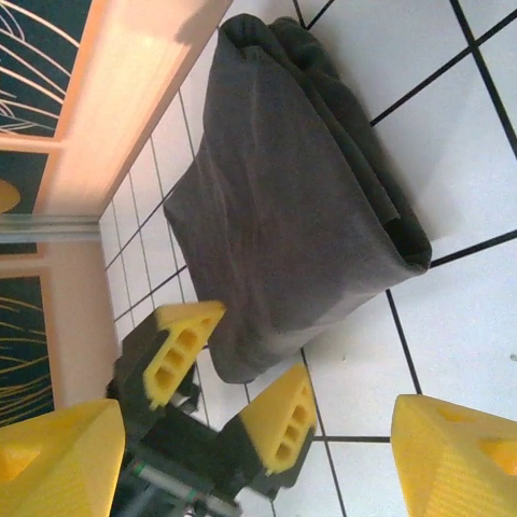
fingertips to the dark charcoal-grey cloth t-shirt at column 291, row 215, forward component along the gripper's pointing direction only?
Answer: Projected onto the approach axis, the distance from the fingertips to the dark charcoal-grey cloth t-shirt at column 291, row 215 comes to 0.197 meters.
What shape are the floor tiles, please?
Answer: Square or rectangular
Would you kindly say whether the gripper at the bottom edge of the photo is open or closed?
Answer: The gripper at the bottom edge is open, with its two fingers wide apart.
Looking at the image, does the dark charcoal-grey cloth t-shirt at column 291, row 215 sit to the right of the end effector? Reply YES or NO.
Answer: YES
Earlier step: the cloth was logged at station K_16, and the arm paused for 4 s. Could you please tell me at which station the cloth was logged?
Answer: Station K_16
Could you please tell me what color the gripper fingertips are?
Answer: Yellow
